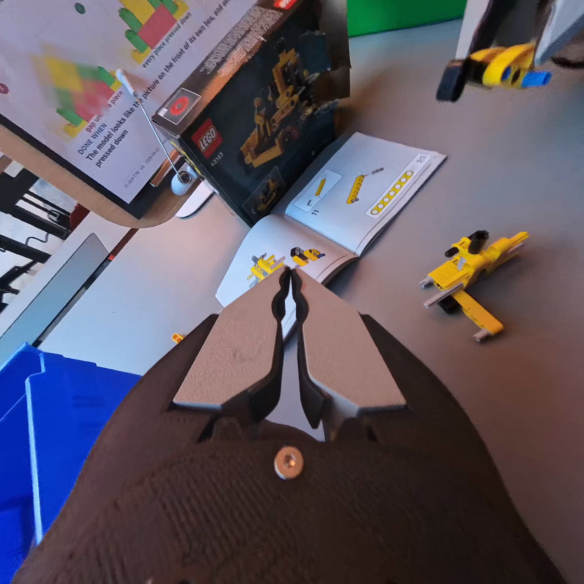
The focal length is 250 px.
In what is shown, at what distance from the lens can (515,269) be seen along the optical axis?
0.546 ft

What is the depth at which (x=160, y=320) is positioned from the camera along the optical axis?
28.1 cm

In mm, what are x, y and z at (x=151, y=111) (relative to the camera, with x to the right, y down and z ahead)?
(-130, -167, 226)

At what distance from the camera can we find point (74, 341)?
0.329m

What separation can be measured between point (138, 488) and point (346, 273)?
191 mm

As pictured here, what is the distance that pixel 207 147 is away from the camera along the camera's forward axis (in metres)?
0.185

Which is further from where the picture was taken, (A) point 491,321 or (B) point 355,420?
(A) point 491,321

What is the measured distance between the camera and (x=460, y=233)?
18.9 cm

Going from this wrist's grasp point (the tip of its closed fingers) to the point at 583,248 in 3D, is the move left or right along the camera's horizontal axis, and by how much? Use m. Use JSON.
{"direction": "right", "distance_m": 0.186}

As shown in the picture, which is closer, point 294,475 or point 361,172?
point 294,475

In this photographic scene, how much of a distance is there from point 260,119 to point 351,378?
21.8 cm

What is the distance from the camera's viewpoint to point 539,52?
102mm

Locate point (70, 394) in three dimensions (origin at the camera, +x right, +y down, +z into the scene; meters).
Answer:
(-0.158, 0.074, 0.175)

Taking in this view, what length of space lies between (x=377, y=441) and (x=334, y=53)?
31.0 centimetres

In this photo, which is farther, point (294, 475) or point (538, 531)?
point (538, 531)

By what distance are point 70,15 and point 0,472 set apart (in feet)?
1.272

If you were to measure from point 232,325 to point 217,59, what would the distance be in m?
0.205

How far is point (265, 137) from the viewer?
0.713 ft

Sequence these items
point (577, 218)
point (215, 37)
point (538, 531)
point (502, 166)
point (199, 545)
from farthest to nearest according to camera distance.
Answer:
point (215, 37) > point (502, 166) > point (577, 218) > point (538, 531) > point (199, 545)

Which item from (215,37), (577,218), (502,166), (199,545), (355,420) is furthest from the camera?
(215,37)

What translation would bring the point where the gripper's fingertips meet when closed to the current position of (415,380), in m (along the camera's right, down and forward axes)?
(0.036, 0.040, -0.081)

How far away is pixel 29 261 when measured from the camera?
213.4cm

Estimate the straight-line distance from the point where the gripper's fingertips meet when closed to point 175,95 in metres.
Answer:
0.160

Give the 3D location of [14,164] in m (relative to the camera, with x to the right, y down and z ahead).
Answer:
(-1.348, -0.618, 1.190)

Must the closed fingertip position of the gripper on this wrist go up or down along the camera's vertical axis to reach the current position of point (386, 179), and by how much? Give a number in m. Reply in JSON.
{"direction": "up", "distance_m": 0.091}

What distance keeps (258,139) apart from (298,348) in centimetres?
20.1

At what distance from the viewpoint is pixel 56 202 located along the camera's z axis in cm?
232.4
